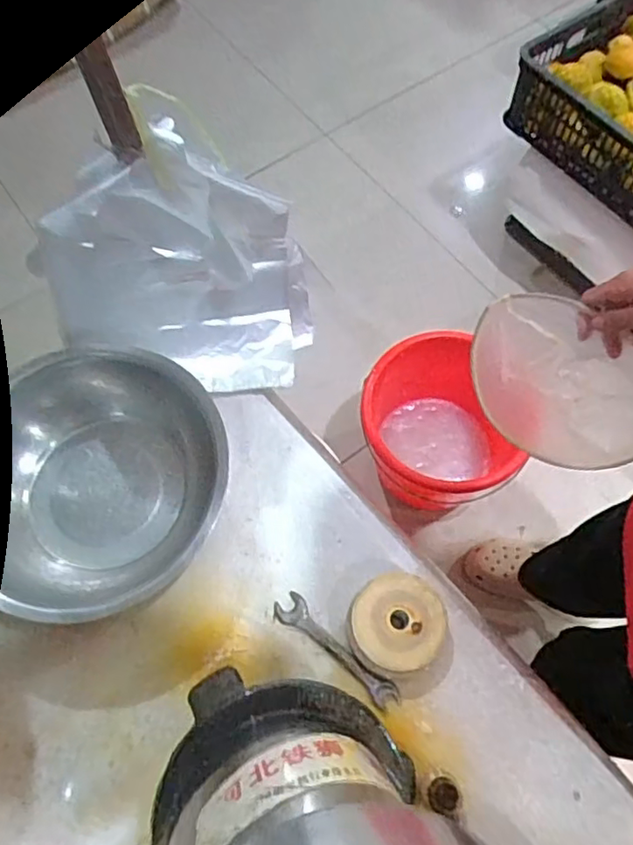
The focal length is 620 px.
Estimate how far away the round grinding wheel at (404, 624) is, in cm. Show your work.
Opposite edges: (398, 572), (398, 675)
Physical span across the view ≈ 11.1 cm
Span in the image = 675 - 572 = 103 px
Depth = focal length × physical span / span in the image = 620 × 11.1 / 103 = 66.8 cm
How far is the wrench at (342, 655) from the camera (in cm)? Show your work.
Opposite edges: (275, 602), (388, 707)
Physical span across the view ≈ 16.7 cm
Span in the image = √((388 - 275)² + (707 - 602)²) = 154 px
Depth = focal length × physical span / span in the image = 620 × 16.7 / 154 = 67.2 cm
